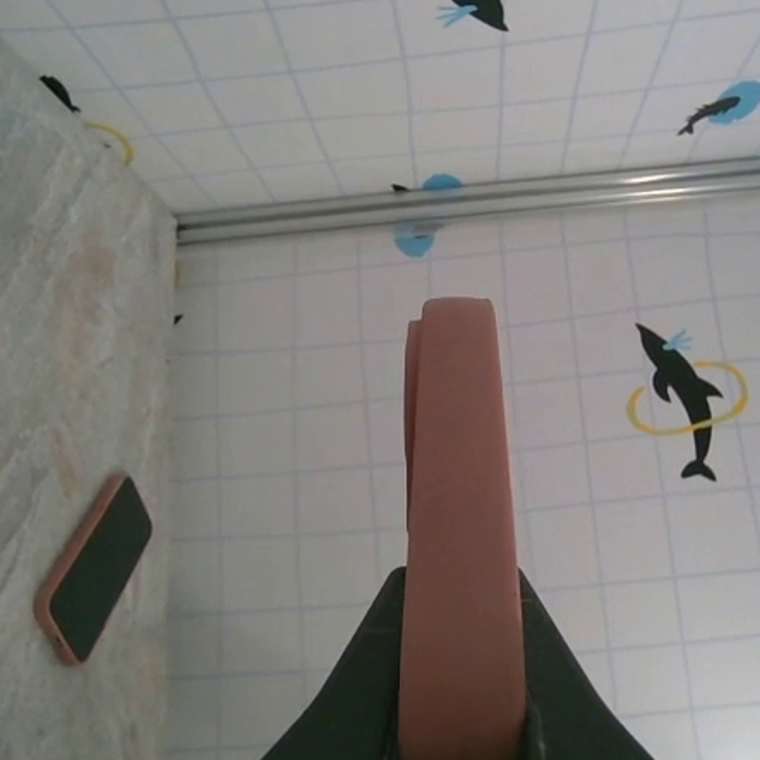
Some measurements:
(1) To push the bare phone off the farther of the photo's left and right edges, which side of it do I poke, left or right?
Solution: left
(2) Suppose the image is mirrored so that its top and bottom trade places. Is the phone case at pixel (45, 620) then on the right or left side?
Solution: left
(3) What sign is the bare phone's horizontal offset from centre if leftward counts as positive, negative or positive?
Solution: positive
